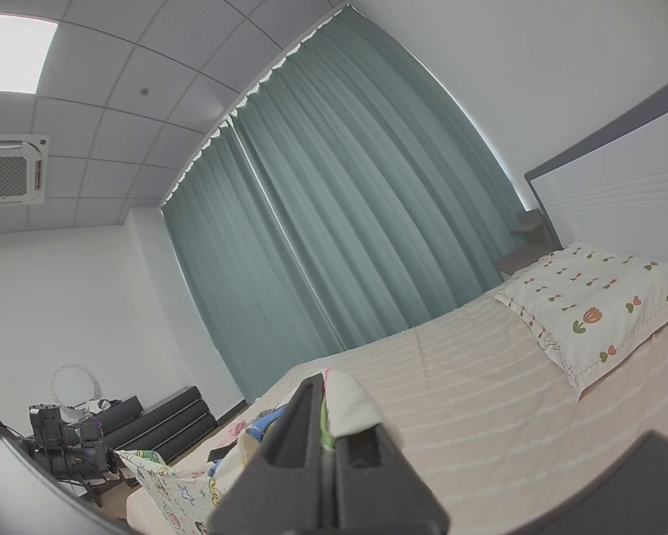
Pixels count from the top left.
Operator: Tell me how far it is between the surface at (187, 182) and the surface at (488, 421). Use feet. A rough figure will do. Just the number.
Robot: 11
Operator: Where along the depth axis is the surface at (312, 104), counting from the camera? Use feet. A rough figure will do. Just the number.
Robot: 5
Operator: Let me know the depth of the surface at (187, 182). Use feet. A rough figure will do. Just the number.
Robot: 8
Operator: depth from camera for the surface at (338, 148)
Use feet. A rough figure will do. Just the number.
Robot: 5
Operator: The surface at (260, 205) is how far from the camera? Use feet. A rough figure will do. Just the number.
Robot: 7
